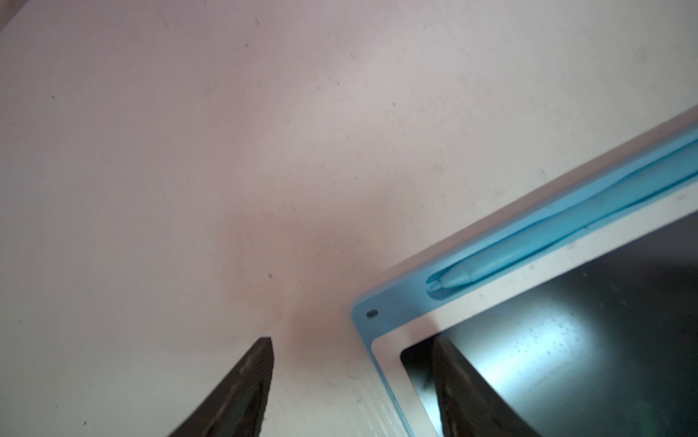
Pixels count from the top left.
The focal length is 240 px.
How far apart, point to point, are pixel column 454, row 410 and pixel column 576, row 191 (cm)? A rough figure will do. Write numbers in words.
eight centimetres
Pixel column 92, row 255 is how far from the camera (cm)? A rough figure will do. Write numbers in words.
twelve centimetres
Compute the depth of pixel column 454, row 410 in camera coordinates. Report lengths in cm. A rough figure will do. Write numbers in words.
eight centimetres
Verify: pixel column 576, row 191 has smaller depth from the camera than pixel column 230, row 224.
yep
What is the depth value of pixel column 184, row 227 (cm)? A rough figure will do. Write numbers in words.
eleven centimetres
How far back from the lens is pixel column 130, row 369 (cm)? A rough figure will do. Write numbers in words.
twelve centimetres
